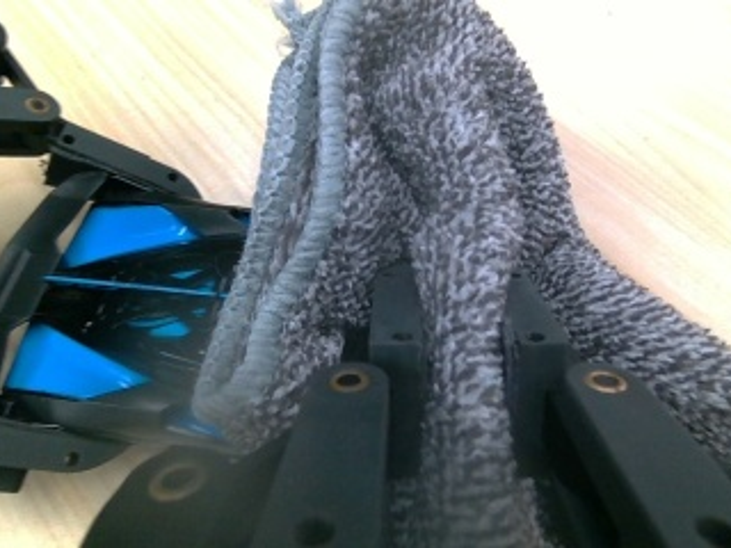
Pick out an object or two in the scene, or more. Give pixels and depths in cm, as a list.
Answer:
- grey terry cloth (426, 195): 9.2 cm

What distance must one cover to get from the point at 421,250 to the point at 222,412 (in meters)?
0.044

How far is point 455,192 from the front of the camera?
89 millimetres

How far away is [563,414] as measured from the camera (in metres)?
0.066

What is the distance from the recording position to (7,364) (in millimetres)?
121

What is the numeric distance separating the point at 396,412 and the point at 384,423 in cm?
1.3

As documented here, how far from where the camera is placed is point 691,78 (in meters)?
0.175

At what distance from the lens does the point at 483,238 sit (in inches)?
3.35

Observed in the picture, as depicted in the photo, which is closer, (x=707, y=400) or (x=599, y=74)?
(x=707, y=400)

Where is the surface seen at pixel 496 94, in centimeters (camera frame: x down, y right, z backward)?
(-3.6, 2.7, -9.9)

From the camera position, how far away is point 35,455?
115mm

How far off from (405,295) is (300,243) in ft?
0.069

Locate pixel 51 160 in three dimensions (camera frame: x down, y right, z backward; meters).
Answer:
(-0.031, -0.085, -0.140)

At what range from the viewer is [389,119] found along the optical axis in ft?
0.305

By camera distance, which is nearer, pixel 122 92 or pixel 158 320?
pixel 158 320

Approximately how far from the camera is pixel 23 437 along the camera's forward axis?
114 mm
